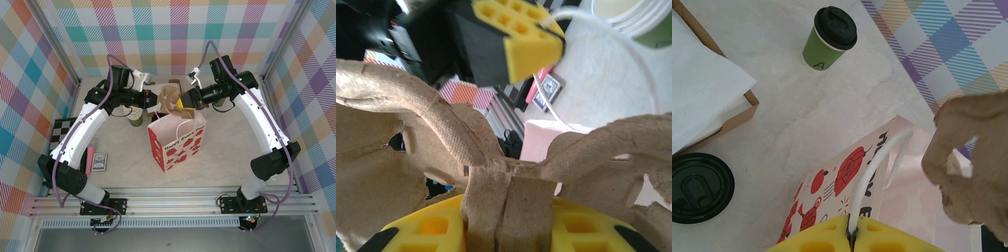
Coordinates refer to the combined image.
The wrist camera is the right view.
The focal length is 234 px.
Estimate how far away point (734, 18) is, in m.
0.449
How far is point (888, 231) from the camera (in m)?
0.076
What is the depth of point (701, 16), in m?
0.416
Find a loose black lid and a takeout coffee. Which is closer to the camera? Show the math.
Loose black lid: pixel (696, 188), depth ≈ 31.1 cm
Takeout coffee: pixel (830, 37), depth ≈ 41.4 cm
Compare the depths: 31.1 < 41.4
Closer: loose black lid
